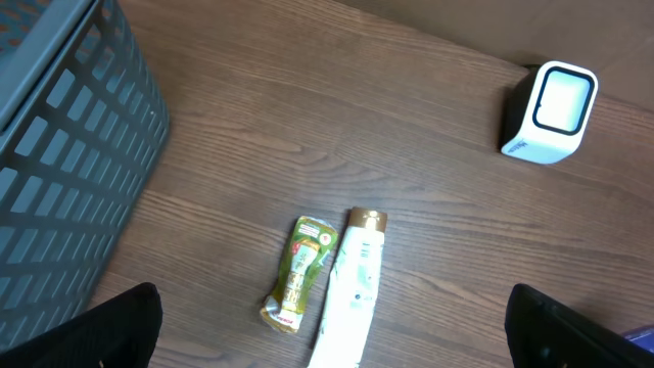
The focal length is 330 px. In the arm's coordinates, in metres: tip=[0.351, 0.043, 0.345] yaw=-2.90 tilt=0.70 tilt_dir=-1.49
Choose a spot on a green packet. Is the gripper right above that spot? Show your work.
Green packet: at (299, 271)
Going straight down, the gripper lands at: (291, 274)
Offset right in the picture ≈ 0.010 m
Offset up in the picture ≈ 0.003 m
Picture right, in the arm's axes = (cos(yaw), sin(yaw)) = (cos(-2.90), sin(-2.90)) = (-0.971, -0.239)
Picture up, in the arm's axes = (-sin(yaw), cos(yaw)) = (0.239, -0.971)
Move = offset right * picture right + offset up * picture up = 0.010 * (-0.971, -0.239) + 0.003 * (0.239, -0.971) = (-0.009, -0.005) m
Target = tip + move = (0.351, 0.043) + (-0.009, -0.005) = (0.342, 0.038) m
Distance to move = sqrt((-0.009)^2 + (-0.005)^2) = 0.010 m
Lined up (within 0.02 m)? 0.010 < 0.02, so yes
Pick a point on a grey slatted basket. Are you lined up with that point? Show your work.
Grey slatted basket: at (61, 153)
Going straight down, the gripper lands at: (291, 274)
Offset right in the picture ≈ -0.175 m
Offset up in the picture ≈ 0.086 m
Picture right, in the arm's axes = (cos(yaw), sin(yaw)) = (cos(-2.90), sin(-2.90)) = (-0.971, -0.239)
Picture up, in the arm's axes = (-sin(yaw), cos(yaw)) = (0.239, -0.971)
Move = offset right * picture right + offset up * picture up = -0.175 * (-0.971, -0.239) + 0.086 * (0.239, -0.971) = (0.190, -0.042) m
Target = tip + move = (0.351, 0.043) + (0.190, -0.042) = (0.541, 0.001) m
Distance to move = sqrt(0.190^2 + (-0.042)^2) = 0.195 m
Lined up (within 0.02 m)? 0.195 >= 0.02, so no
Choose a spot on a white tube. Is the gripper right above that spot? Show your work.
White tube: at (348, 296)
Going straight down, the gripper lands at: (291, 274)
Offset right in the picture ≈ 0.072 m
Offset up in the picture ≈ -0.027 m
Picture right, in the arm's axes = (cos(yaw), sin(yaw)) = (cos(-2.90), sin(-2.90)) = (-0.971, -0.239)
Picture up, in the arm's axes = (-sin(yaw), cos(yaw)) = (0.239, -0.971)
Move = offset right * picture right + offset up * picture up = 0.072 * (-0.971, -0.239) + (-0.027) * (0.239, -0.971) = (-0.076, 0.009) m
Target = tip + move = (0.351, 0.043) + (-0.076, 0.009) = (0.275, 0.052) m
Distance to move = sqrt((-0.076)^2 + 0.009^2) = 0.077 m
Lined up (within 0.02 m)? 0.077 >= 0.02, so no
